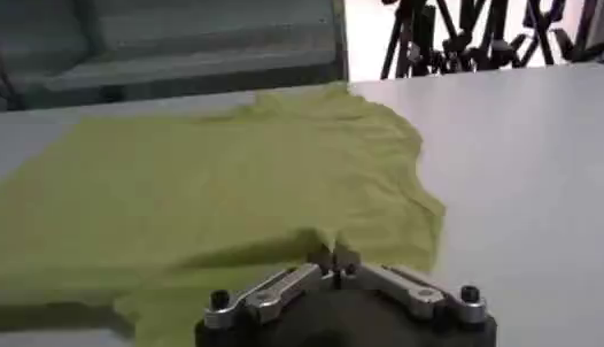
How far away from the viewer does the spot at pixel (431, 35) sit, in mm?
Roughly 1041 mm from the viewpoint.

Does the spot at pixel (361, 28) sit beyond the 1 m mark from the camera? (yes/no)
Yes

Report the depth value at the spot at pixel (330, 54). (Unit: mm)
Maybe 1071 mm.

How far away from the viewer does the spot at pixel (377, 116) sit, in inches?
The spot at pixel (377, 116) sits about 20.0 in away.

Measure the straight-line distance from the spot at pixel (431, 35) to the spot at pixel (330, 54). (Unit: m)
Best guess: 0.286 m.

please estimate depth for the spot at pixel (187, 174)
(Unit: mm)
Roughly 445 mm.

